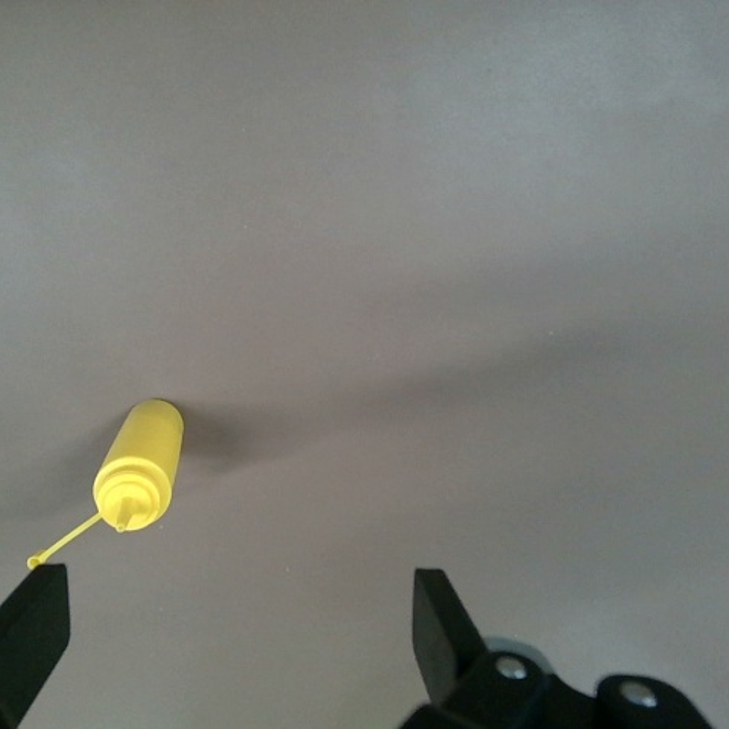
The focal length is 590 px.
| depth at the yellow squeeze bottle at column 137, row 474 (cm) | 35.6 |
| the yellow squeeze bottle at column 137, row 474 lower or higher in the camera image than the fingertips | higher |
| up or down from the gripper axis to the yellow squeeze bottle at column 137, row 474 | down |
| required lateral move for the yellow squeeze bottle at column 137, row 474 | left |
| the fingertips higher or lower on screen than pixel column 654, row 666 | higher |
